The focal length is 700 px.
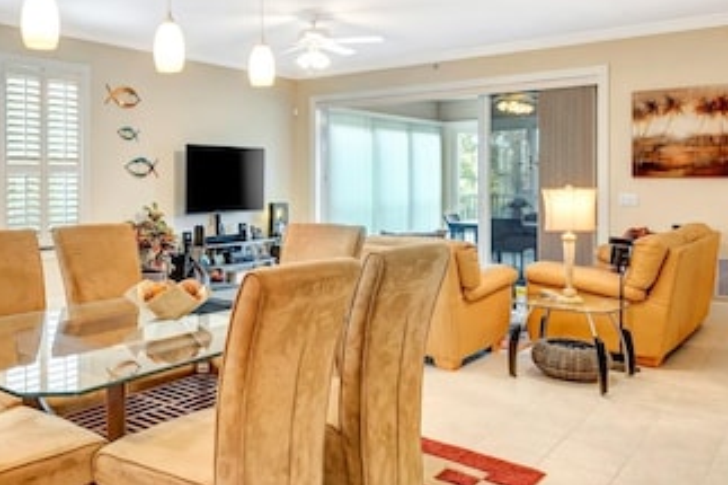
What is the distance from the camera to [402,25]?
6298mm

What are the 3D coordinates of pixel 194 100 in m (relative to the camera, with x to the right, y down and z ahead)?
(-1.86, -1.56, 7.36)

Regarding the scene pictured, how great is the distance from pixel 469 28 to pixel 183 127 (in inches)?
119

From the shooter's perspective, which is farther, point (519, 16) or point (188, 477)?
point (519, 16)

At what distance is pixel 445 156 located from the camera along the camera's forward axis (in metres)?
11.4

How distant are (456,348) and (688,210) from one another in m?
3.11

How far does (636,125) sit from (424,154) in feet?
14.7

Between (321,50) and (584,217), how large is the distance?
2870 mm

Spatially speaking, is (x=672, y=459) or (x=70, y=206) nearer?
(x=672, y=459)

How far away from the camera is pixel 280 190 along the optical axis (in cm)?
873

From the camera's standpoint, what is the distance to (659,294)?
4.95 m

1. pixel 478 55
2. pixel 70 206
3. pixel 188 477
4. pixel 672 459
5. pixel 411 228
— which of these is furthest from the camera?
pixel 411 228

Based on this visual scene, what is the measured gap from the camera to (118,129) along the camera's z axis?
646 cm

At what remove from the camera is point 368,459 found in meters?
2.25

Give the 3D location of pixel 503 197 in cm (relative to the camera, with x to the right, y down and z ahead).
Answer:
(146, -51, 809)

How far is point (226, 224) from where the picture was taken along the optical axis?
7921 millimetres

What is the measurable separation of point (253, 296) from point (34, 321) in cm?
163

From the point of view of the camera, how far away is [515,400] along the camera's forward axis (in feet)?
13.8

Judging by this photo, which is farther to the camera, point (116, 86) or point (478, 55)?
point (478, 55)

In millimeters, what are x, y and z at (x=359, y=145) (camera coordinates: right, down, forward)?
(-110, -1335, 9655)

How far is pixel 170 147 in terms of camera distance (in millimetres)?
7067

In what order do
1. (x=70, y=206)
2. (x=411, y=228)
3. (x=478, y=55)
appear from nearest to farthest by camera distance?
(x=70, y=206)
(x=478, y=55)
(x=411, y=228)

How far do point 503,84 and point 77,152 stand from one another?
4.32m
